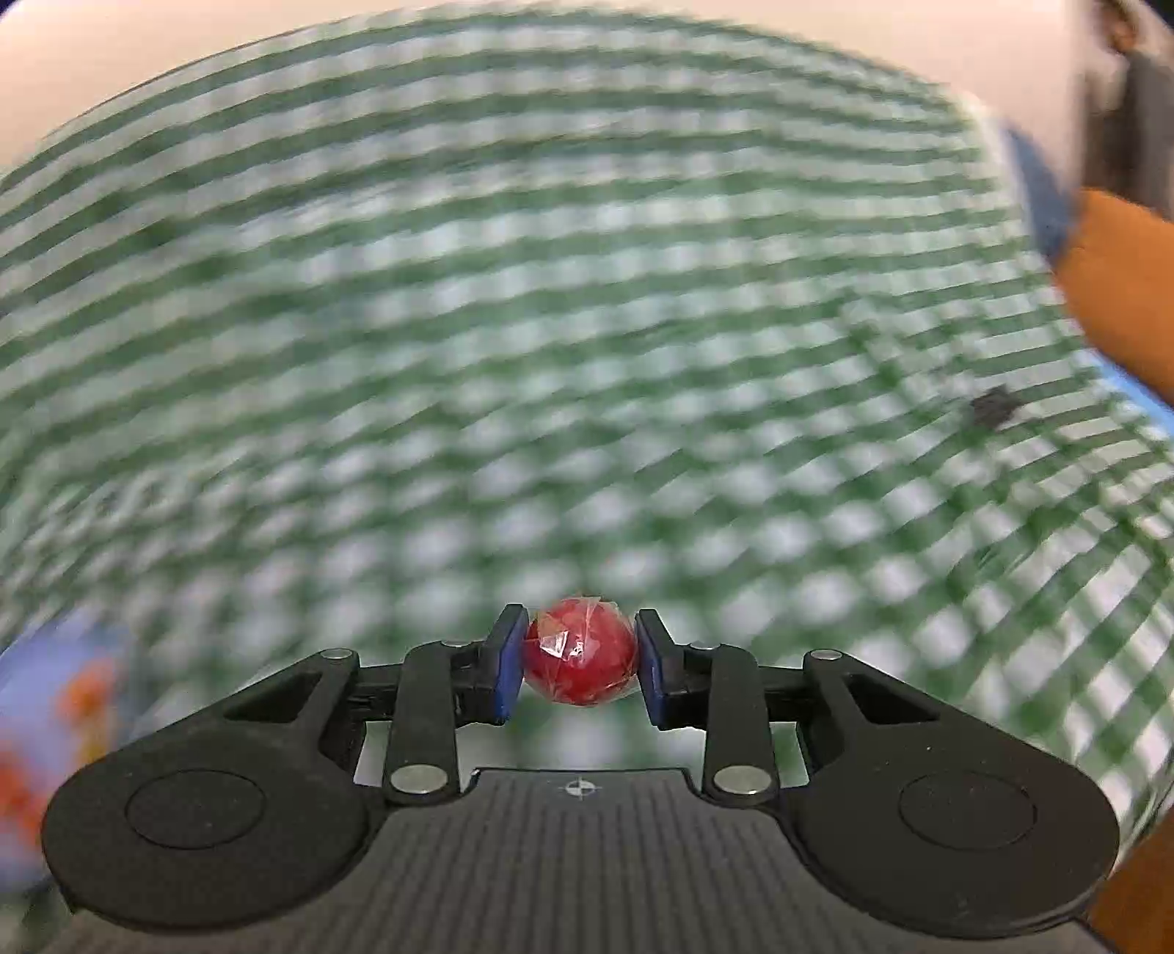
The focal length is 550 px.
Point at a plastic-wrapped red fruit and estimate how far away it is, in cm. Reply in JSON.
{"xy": [580, 654], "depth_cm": 12.8}
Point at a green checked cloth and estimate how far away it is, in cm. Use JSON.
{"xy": [389, 329], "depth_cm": 49.2}
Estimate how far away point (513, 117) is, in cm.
48.3
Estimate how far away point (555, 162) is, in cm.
51.0
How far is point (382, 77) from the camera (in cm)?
42.8
